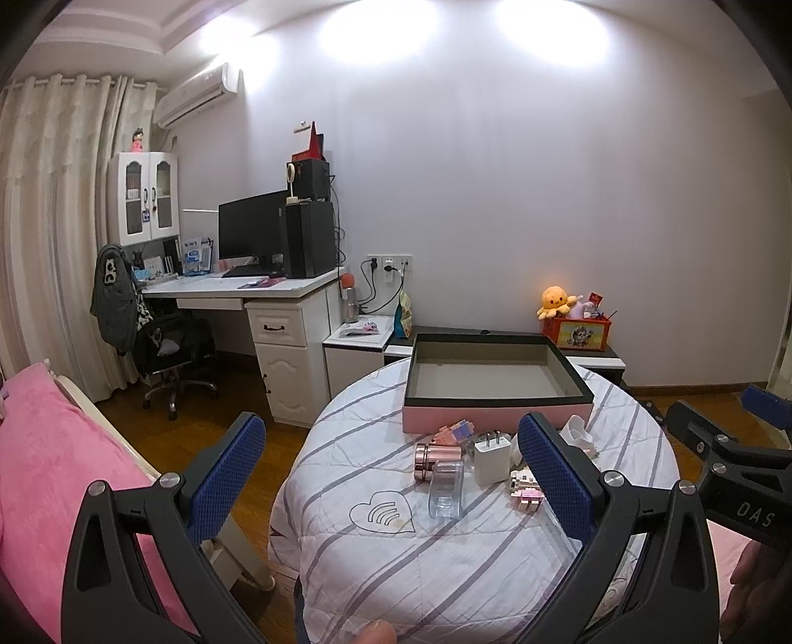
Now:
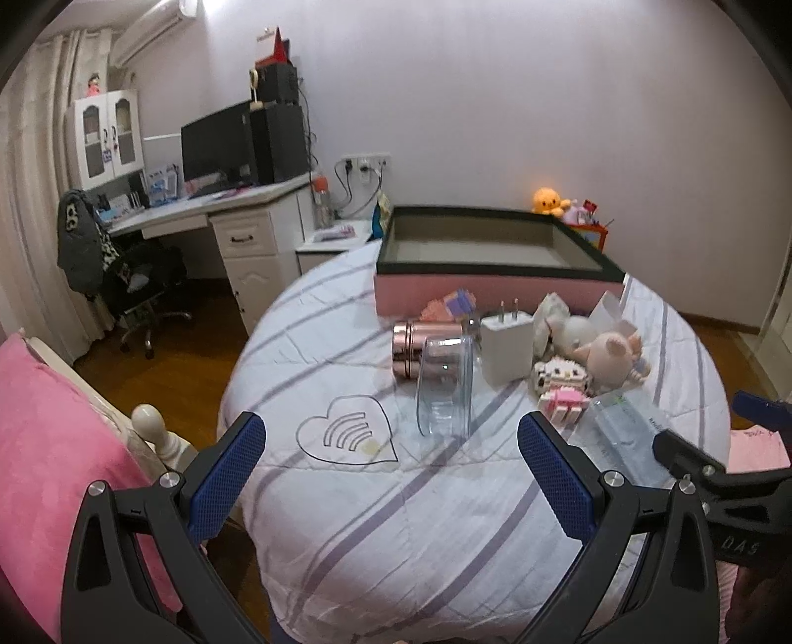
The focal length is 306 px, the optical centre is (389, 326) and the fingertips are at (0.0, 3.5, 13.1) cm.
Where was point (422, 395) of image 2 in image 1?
[433, 492]
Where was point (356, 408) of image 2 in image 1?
[389, 499]
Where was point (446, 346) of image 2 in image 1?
[449, 465]
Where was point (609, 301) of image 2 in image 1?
[575, 422]
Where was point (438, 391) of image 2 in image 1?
[443, 490]
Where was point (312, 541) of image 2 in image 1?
[358, 578]
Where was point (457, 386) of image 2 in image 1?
[455, 488]
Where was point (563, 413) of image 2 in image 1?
[525, 505]
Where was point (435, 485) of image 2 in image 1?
[437, 546]
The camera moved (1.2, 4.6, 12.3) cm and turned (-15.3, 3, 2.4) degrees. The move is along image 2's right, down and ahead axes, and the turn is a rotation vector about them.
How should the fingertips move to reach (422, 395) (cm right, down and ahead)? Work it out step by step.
Same point in image 1: (433, 492)
Lens distortion: too large to triangulate
Estimated depth ≈ 18.6 cm
Right of the camera = (x - centre x) · depth / focal length = (422 - 389) · 18.6 / 306 = 2.0 cm
Down from the camera = (y - centre y) · depth / focal length = (395 - 326) · 18.6 / 306 = 4.2 cm
From the fingertips = (right, down, depth) - fingertips = (2.0, 4.2, 18.6) - (0.0, 3.5, 13.1) = (2.0, 0.7, 5.5) cm
Is that point where the fingertips would close? no
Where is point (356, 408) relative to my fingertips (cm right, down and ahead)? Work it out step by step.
Same point in image 1: (389, 499)
Lens distortion: large, but it mostly cancels out here
Without the rotation = (389, 499) rotated by (15.3, -3, -2.4) degrees = (379, 404)
Parallax in x = 379 - 356 = 23 px
Pixels from centre = 379 - 389 = -10 px
Depth = (focal length · move right - pixels from centre · move ahead) / parallax = (306 · 1.2 - (-10) · 12.3) / 23 = (367.2 - (-123)) / 23 = 490.2 / 23 = 21.3 cm
Right of the camera ≈ -2.3 cm
Down from the camera ≈ 5.9 cm
From the fingertips = (right, down, depth) - fingertips = (-2.3, 5.9, 21.3) - (0.0, 3.5, 13.1) = (-2.3, 2.4, 8.2) cm
Is that point where the fingertips would close? no
